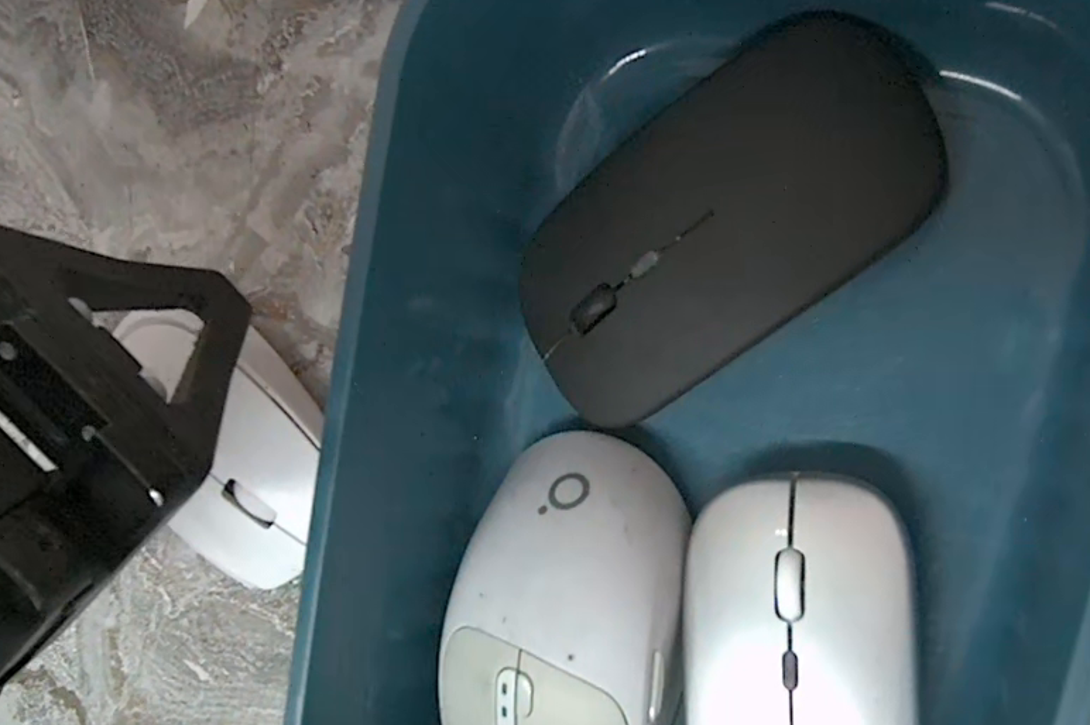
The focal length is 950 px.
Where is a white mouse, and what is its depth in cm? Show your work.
Location: (561, 622)
Edges: (442, 635), (672, 662)
Apparent size = sqrt((672 - 442)^2 + (662 - 635)^2) = 232 px
True size: about 6.1 cm
Depth = focal length * true size / apparent size = 950 * 6.1 / 232 = 25.0 cm
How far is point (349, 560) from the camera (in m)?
0.231
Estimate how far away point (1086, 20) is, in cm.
18.2
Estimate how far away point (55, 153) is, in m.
0.341
